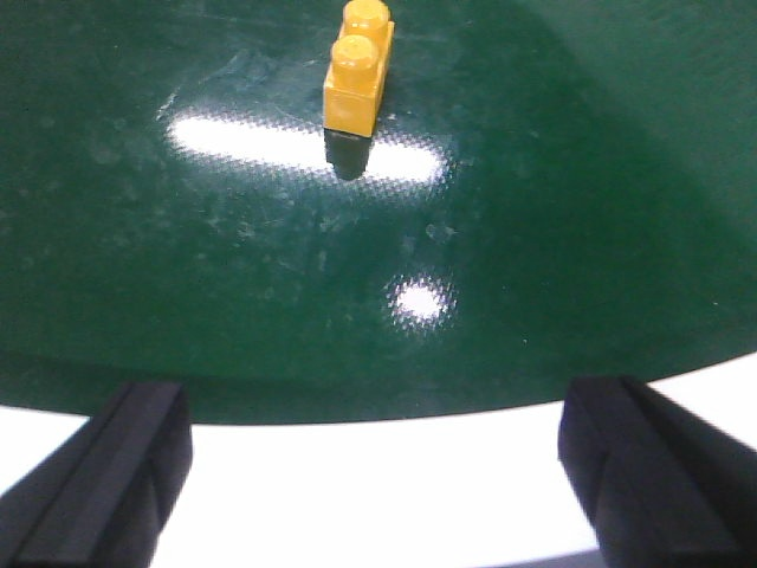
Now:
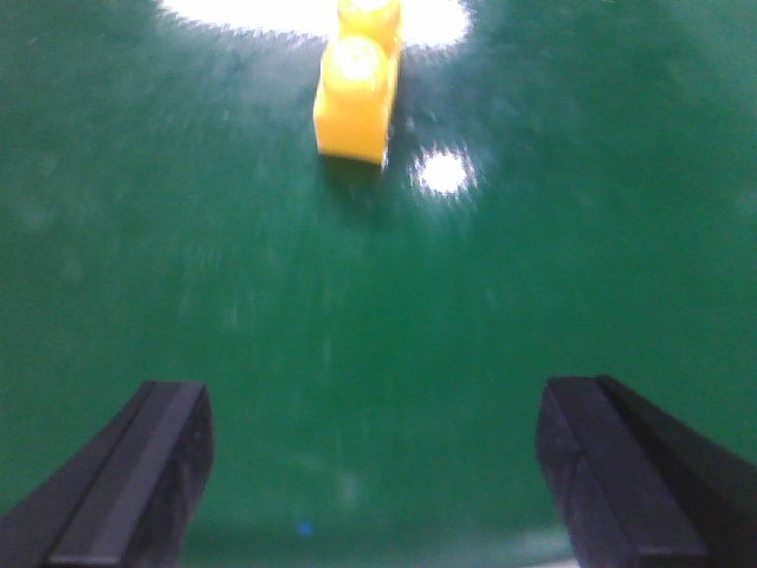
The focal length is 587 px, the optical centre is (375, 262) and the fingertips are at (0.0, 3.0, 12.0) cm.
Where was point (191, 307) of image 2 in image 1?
[219, 222]
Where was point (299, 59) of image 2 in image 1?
[312, 71]
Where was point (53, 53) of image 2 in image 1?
[130, 55]
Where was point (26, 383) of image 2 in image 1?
[83, 265]
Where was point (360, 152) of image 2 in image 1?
[355, 128]
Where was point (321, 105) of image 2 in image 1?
[329, 81]
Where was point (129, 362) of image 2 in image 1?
[168, 255]
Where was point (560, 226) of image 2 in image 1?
[501, 187]
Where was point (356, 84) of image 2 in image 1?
[356, 61]
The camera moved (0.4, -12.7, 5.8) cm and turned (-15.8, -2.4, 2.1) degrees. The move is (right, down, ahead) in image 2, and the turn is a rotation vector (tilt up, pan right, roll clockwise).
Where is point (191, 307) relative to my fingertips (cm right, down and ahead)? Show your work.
Same point in image 1: (219, 222)
Lens distortion: small
With the camera's turn undone = (219, 222) rotated by (15.8, 2.4, -2.1) degrees = (232, 59)
Shift in y = 59 - 307 = -248 px
Pixels from centre = 59 - 262 = -203 px
Depth = (focal length * move down - pixels from centre * move ahead) / shift = (587 * (-12.7) - (-203) * 5.8) / (-248) = (-7454.9 - (-1177.4)) / (-248) = -6277.5 / (-248) = 25.3 cm
Right of the camera = (x - centre x) * depth / focal length = (191 - 375) * 25.3 / 587 = -7.9 cm
Down from the camera = (y - centre y) * depth / focal length = (307 - 262) * 25.3 / 587 = 1.9 cm
From the fingertips = (right, down, depth) - fingertips = (-7.9, 1.9, 25.3) - (0.0, 3.0, 12.0) = (-7.9, -1.1, 13.3) cm
If I closed now, would that point be between the fingertips? no
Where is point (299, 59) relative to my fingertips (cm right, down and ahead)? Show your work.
Same point in image 1: (312, 71)
Lens distortion: small
With the camera's turn undone = (312, 71) rotated by (15.8, 2.4, -2.1) degrees = (319, -127)
Shift in y = -127 - 59 = -186 px
Pixels from centre = -127 - 262 = -389 px
Depth = (focal length * move down - pixels from centre * move ahead) / shift = (587 * (-12.7) - (-389) * 5.8) / (-186) = (-7454.9 - (-2256.2)) / (-186) = -5198.7 / (-186) = 27.9 cm
Right of the camera = (x - centre x) * depth / focal length = (299 - 375) * 27.9 / 587 = -3.6 cm
Down from the camera = (y - centre y) * depth / focal length = (59 - 262) * 27.9 / 587 = -9.6 cm
From the fingertips = (right, down, depth) - fingertips = (-3.6, -9.6, 27.9) - (0.0, 3.0, 12.0) = (-3.6, -12.6, 15.9) cm
If I closed now, would that point be between the fingertips? no
